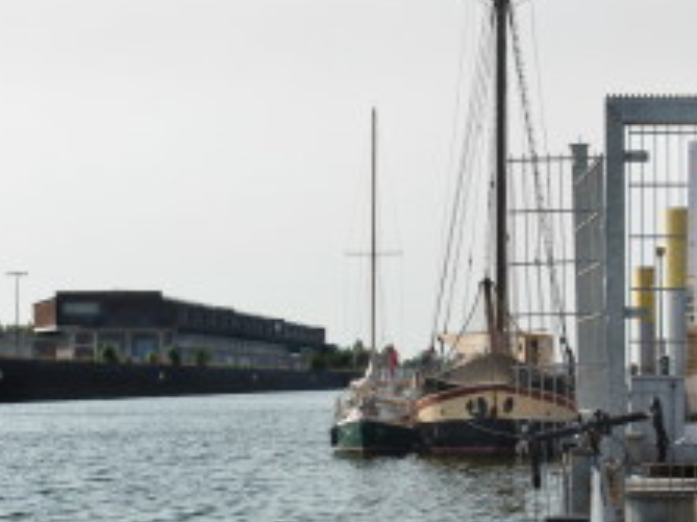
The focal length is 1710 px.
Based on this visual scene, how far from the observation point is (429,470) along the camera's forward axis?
58.9 metres

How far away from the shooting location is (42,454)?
67.8m

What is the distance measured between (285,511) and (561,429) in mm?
34238

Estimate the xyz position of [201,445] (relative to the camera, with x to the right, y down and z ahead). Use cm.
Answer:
(-665, 835, 7704)

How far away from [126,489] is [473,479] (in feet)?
35.5

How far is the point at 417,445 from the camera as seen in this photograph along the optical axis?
221 ft

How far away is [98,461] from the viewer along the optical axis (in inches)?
2519

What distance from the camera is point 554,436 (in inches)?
313

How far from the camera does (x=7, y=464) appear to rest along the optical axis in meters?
61.3

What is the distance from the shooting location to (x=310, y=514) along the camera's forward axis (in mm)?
40413

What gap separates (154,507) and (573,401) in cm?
3330

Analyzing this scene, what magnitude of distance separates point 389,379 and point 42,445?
628 inches

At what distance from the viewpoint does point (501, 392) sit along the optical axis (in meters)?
59.5

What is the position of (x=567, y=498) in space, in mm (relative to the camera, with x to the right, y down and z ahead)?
(1056, 1149, 8290)

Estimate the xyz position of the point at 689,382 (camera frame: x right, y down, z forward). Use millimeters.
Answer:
(1814, 654, 9217)

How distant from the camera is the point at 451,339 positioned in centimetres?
6865
